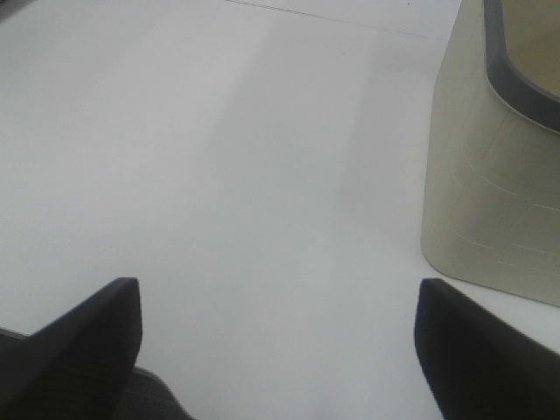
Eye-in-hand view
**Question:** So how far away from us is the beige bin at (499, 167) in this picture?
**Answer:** About 29.4 centimeters

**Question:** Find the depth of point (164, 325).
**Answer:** About 35.7 centimeters

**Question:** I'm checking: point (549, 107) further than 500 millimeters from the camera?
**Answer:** No

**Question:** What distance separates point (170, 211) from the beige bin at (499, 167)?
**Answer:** About 29.0 centimeters

